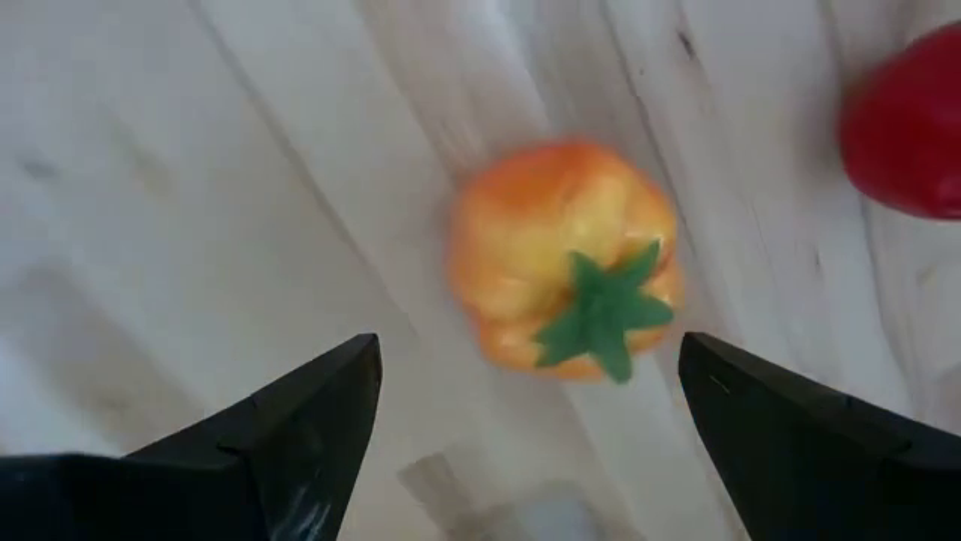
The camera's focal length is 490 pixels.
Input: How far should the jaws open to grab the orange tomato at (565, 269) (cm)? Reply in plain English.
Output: The breadth of the orange tomato at (565, 269) is about 7.1 cm.
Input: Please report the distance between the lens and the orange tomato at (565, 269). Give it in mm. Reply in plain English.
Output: The depth of the orange tomato at (565, 269) is 136 mm.
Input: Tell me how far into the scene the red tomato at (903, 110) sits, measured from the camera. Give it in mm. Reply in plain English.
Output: The camera is separated from the red tomato at (903, 110) by 163 mm.
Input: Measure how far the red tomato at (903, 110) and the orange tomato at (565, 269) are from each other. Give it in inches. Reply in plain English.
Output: The distance of the red tomato at (903, 110) from the orange tomato at (565, 269) is about 5.3 in.
